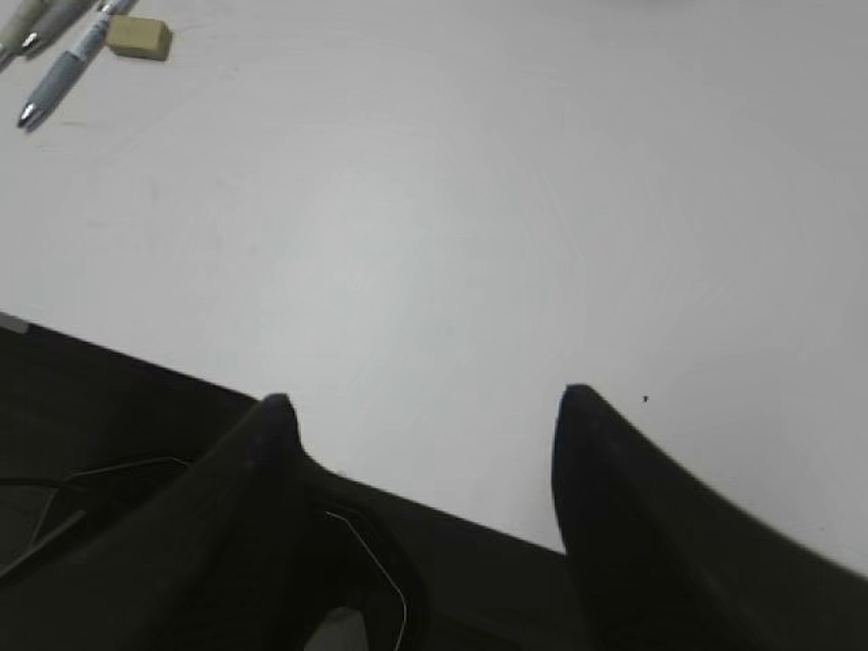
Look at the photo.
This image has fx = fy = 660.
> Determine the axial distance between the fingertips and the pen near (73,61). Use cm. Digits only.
34
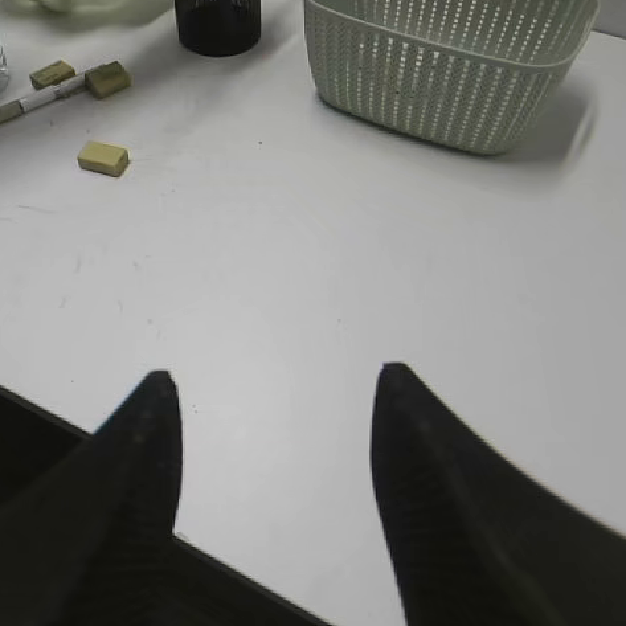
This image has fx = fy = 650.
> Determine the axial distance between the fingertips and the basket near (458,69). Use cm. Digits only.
37
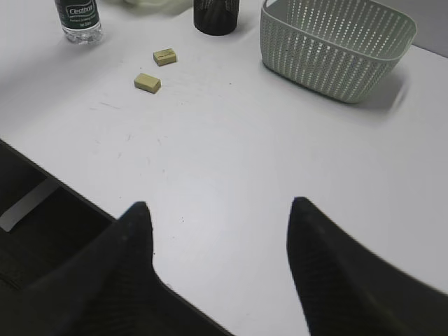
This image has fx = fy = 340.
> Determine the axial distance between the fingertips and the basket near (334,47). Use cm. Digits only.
37
